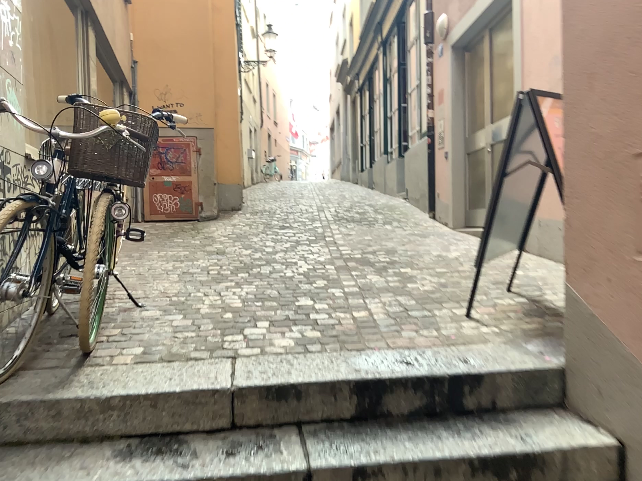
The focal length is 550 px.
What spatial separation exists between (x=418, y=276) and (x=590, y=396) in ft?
6.65

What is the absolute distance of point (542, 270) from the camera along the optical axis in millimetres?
3855

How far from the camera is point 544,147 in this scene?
2.64 m

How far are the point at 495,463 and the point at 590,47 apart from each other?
4.63 ft

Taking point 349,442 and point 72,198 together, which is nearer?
point 349,442

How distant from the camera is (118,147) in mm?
2318

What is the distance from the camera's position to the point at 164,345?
7.97ft

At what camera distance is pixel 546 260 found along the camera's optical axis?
4098mm

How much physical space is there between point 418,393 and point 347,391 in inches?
10.5

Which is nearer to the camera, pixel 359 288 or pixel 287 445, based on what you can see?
pixel 287 445

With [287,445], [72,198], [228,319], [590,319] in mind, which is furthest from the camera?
[228,319]

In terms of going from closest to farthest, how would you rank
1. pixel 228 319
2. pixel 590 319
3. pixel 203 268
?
1. pixel 590 319
2. pixel 228 319
3. pixel 203 268

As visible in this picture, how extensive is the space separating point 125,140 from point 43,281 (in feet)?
2.17

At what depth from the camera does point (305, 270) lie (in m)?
4.13

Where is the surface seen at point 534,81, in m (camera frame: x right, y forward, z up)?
(1.72, 4.44, 1.28)

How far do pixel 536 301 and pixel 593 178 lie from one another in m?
1.38

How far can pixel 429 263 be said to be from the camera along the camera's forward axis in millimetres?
4359

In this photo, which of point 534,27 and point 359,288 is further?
point 534,27

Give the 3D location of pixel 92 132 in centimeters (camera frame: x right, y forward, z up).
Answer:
(-95, 228, 45)

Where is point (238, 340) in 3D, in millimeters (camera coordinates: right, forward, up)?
(-373, 2498, -454)

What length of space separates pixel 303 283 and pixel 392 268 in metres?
0.82

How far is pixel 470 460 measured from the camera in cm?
172

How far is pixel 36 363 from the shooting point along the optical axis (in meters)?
2.23
